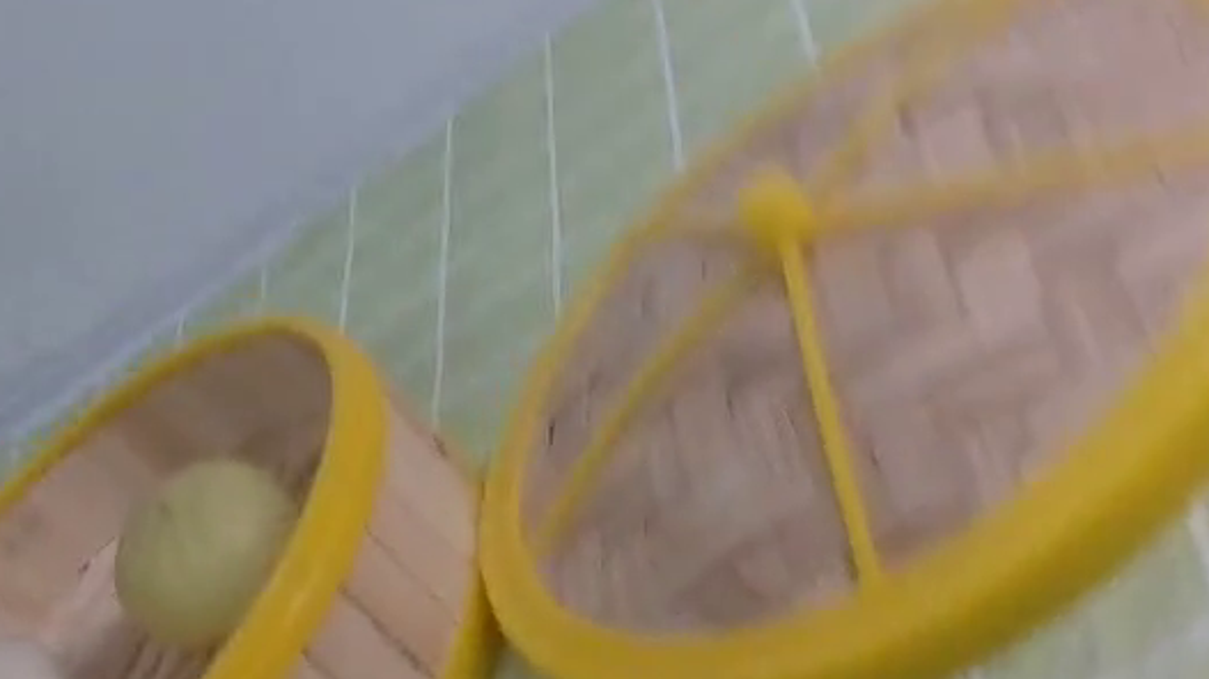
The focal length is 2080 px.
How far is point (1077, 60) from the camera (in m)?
0.472
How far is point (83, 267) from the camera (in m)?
0.874
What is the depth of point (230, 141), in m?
0.836
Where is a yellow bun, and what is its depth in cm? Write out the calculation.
Pixel: (205, 533)
Edge pixels: (148, 634), (247, 463)
Size in pixels = √((247 − 148)² + (634 − 463)²) = 198 px
Real size ≈ 5.7 cm
Depth = focal length × real size / size in pixels = 2080 × 5.7 / 198 = 59.9 cm
